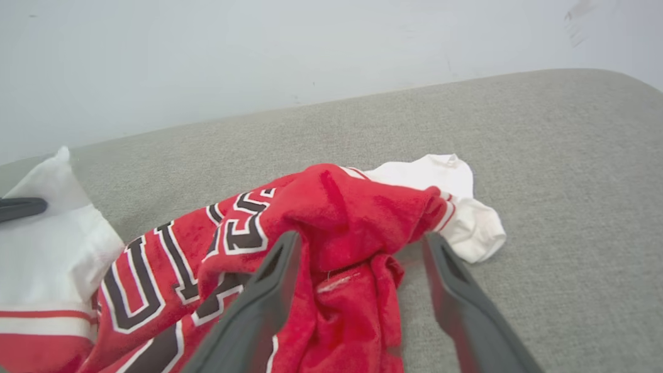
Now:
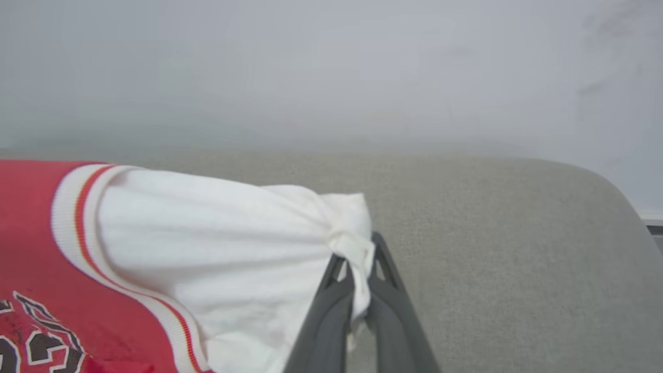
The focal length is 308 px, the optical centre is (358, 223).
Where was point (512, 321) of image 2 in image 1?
[569, 163]
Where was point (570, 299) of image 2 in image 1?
[624, 142]
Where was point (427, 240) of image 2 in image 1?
[460, 124]
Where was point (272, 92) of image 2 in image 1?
[287, 70]
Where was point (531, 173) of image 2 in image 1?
[549, 74]
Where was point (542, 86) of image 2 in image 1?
[539, 20]
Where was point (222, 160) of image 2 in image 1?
[248, 114]
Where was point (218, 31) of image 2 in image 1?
[235, 15]
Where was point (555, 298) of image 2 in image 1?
[608, 143]
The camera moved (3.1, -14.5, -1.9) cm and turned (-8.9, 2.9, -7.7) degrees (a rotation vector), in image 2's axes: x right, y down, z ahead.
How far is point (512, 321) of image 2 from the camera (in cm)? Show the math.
Match in image 1: (569, 163)
Lens distortion: small
Without the rotation = (569, 163) rotated by (8.9, -2.9, 7.7) degrees = (563, 143)
Parallax in y = 143 − 321 = -178 px
Pixels from centre = 143 − 223 = -80 px
Depth = (focal length × move down − pixels from centre × move ahead) / parallax = (308 × (-14.5) − (-80) × (-1.9)) / (-178) = (-4466 − 152) / (-178) = -4618 / (-178) = 25.9 cm
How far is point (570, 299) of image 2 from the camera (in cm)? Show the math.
Match in image 1: (624, 142)
Lens distortion: too large to triangulate
Depth ≈ 26.9 cm
